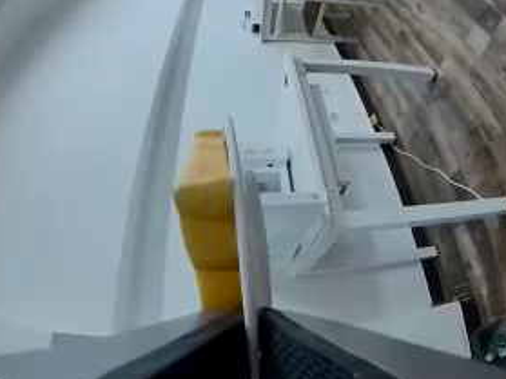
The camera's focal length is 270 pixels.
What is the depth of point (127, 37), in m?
1.957
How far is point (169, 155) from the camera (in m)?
1.512
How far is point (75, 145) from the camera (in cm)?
132.4
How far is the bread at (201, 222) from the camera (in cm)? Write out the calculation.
Actual span: about 2.0 cm
Edge pixels: (179, 224), (234, 220)
Span in pixels = sqrt((234 - 179)^2 + (224 - 220)^2) = 55 px
Depth = focal length * actual span / span in pixels = 270 * 2.0 / 55 = 9.8 cm
